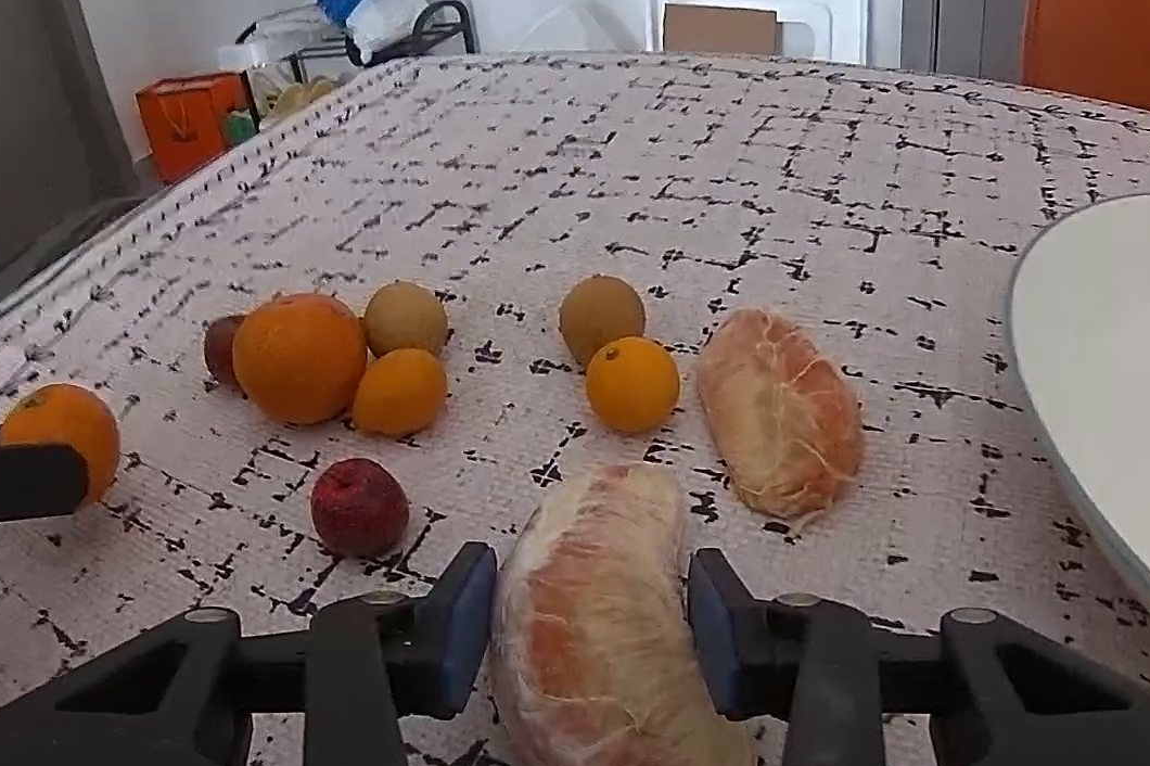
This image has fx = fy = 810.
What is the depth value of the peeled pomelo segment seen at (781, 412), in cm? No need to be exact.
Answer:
19
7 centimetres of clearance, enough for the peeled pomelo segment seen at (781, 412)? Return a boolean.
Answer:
true
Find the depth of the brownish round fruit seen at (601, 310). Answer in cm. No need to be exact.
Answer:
23
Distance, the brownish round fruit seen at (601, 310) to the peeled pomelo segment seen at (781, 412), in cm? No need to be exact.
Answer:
6
